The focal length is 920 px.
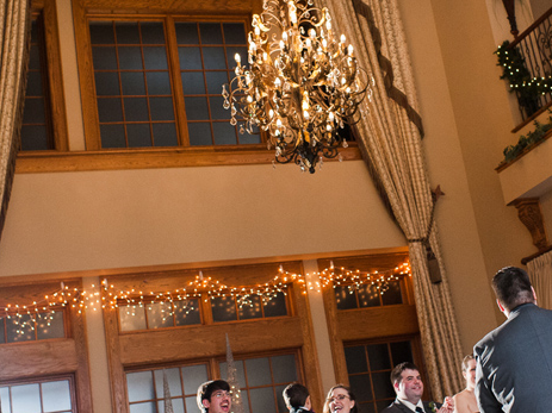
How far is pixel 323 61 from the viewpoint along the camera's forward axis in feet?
20.7

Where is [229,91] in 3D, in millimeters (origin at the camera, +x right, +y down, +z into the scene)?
(-503, -1262, 10077)

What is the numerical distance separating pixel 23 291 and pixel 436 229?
4.22m

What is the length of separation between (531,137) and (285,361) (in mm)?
3373

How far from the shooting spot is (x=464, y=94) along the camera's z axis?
1009 cm

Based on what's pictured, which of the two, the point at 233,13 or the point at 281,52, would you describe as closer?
the point at 281,52

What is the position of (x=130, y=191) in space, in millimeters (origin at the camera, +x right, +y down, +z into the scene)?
(-1425, -156, 9242)

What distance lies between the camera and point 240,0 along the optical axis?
409 inches

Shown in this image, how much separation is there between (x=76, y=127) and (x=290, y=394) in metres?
5.00

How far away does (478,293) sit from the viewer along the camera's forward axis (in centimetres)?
974

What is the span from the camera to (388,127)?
32.4ft

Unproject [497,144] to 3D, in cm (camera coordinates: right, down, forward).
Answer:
(236, -66, 963)

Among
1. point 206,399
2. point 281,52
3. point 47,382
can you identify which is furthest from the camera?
point 47,382

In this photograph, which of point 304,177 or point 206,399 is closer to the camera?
point 206,399

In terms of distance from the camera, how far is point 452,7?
10211mm

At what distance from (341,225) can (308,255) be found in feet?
1.57

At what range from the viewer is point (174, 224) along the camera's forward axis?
924 cm

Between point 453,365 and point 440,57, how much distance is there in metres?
3.58

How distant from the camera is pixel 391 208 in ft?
31.7

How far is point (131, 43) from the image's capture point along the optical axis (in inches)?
395

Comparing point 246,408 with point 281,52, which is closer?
point 281,52

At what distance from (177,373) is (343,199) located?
8.01 feet

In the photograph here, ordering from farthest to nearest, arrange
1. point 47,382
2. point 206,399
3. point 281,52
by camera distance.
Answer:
point 47,382
point 281,52
point 206,399
